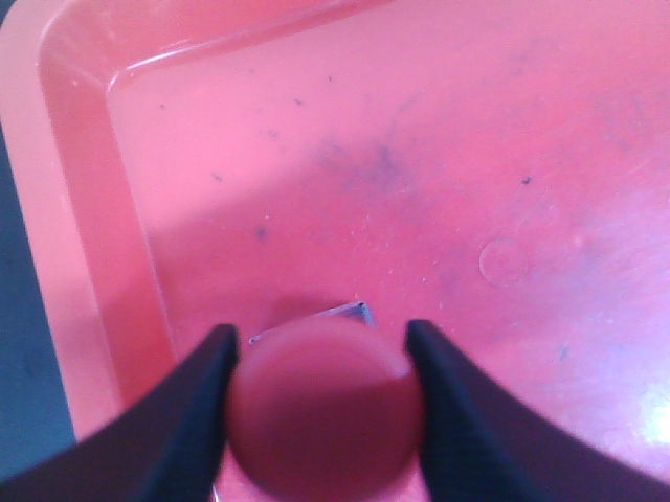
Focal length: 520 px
Estimate the camera's range to the spot at column 211, row 294. Answer: From the lens, the spot at column 211, row 294 is about 18.7 cm away.
Estimate the camera's range to the spot at column 227, row 253. Answer: From the lens, the spot at column 227, row 253 is about 18.9 cm away.
Estimate the camera's range to the spot at column 580, row 484. Answer: From the lens, the spot at column 580, row 484 is about 6.1 cm away.
Estimate the camera's range to the spot at column 43, row 218. Answer: From the lens, the spot at column 43, row 218 is about 16.2 cm away.
Estimate the camera's range to the spot at column 429, row 147. Answer: From the lens, the spot at column 429, row 147 is about 19.6 cm away.
Estimate the camera's range to the spot at column 415, row 270. Answer: From the lens, the spot at column 415, row 270 is about 18.8 cm away.
In the actual world, the spot at column 227, row 253 is how far from the spot at column 43, row 218? Answer: Straight-line distance, the spot at column 227, row 253 to the spot at column 43, row 218: 6.0 cm.
Please report the distance between the lens and the spot at column 434, row 343. Answer: The spot at column 434, row 343 has a depth from the camera of 10.5 cm.
